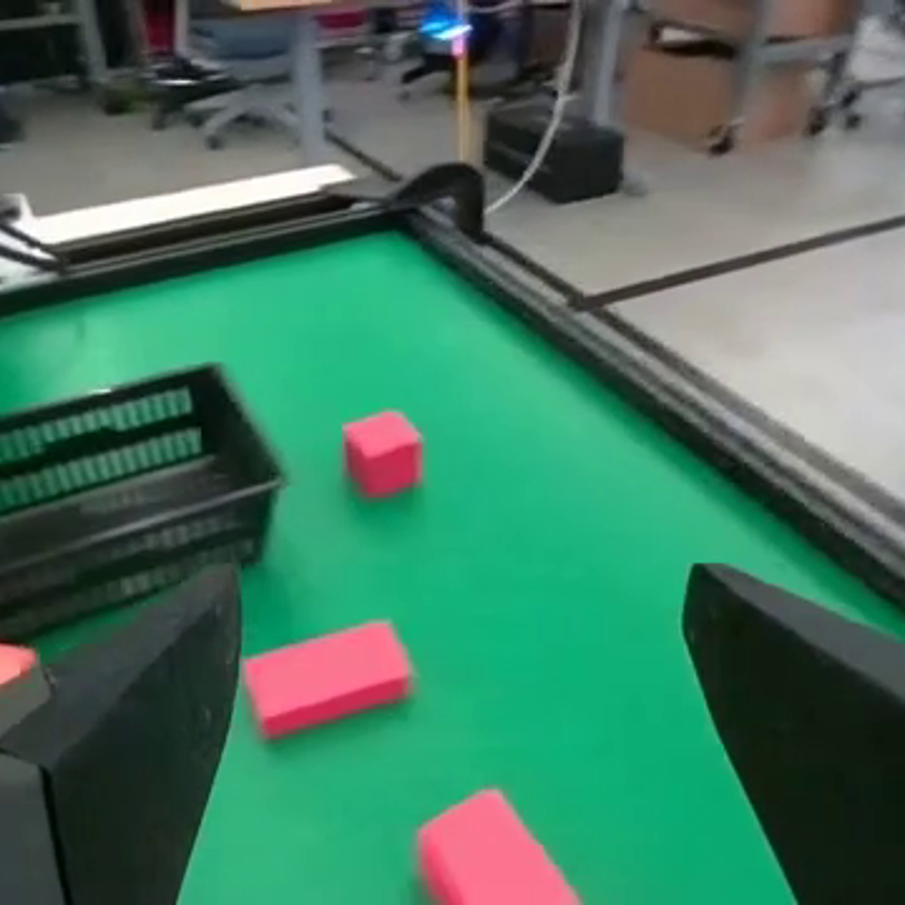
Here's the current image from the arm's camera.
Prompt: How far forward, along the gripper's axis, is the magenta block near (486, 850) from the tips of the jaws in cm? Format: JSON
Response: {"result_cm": 8.8}

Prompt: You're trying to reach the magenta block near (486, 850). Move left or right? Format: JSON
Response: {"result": "right"}

